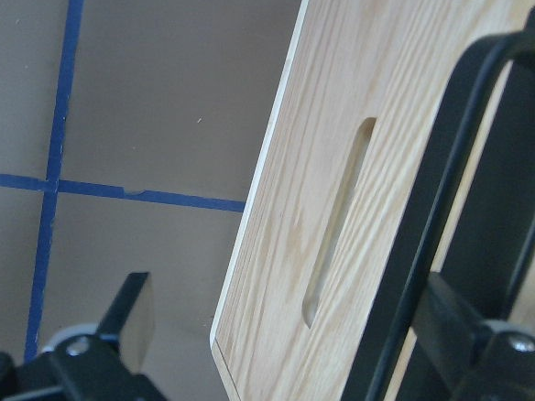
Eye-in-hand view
<question>What would it take, sideways and vertically, for the arm to point at the handle bar at x=462, y=145? Tell me briefly.</question>
<answer>Approximately 0.048 metres right and 0.055 metres up.</answer>
